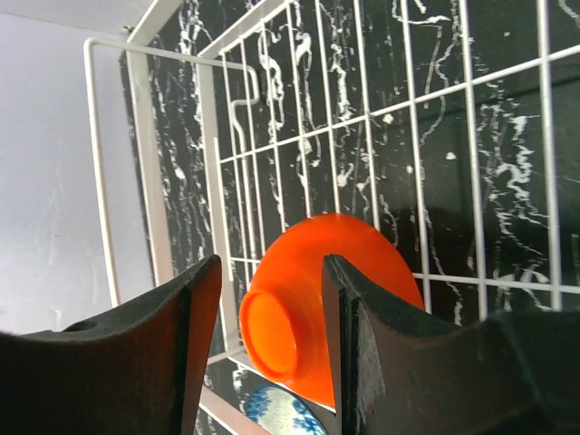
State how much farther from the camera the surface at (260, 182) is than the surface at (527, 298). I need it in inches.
6.4
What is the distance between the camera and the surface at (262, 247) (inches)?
13.8
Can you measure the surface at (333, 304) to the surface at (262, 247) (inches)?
9.4
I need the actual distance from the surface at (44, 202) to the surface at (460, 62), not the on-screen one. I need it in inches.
23.5
